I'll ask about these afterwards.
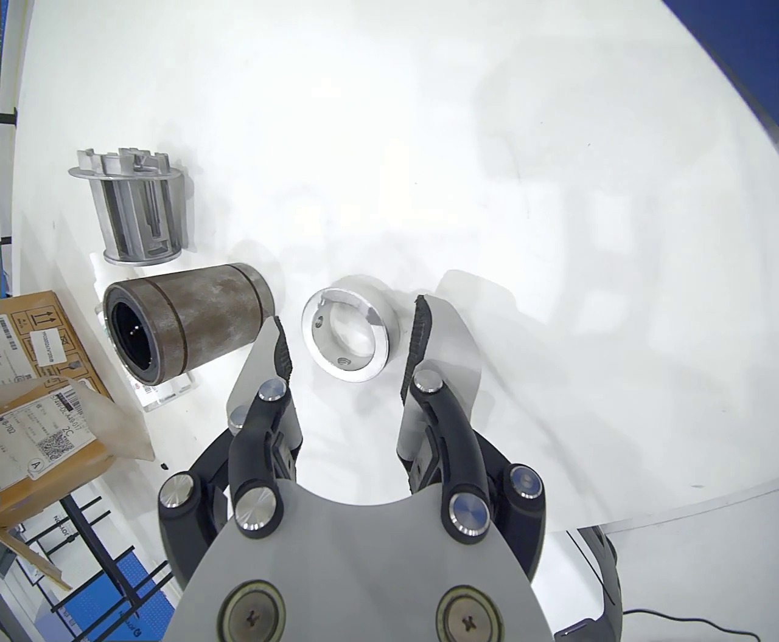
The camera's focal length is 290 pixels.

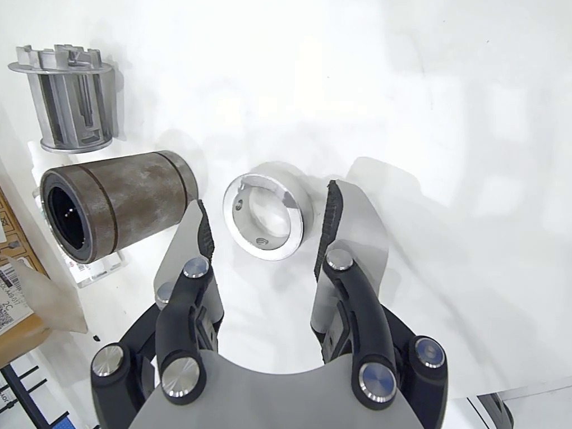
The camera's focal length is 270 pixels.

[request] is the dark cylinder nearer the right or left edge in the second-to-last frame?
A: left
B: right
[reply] A
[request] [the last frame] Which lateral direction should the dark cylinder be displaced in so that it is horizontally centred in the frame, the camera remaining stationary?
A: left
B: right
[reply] B
